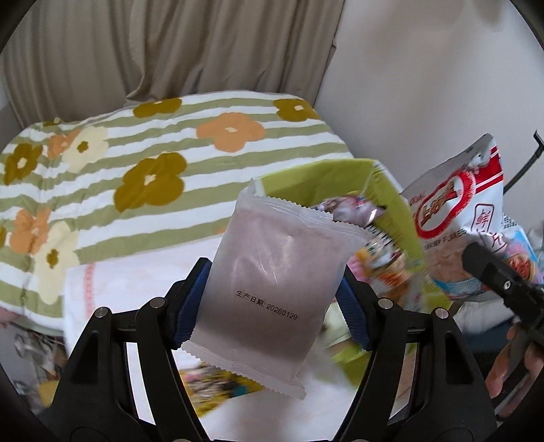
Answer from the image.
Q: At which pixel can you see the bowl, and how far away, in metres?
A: bowl not visible
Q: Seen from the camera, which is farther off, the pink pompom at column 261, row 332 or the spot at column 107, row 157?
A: not in frame
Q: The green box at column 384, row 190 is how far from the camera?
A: 0.367m
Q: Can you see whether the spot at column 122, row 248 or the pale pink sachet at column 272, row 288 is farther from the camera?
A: the spot at column 122, row 248
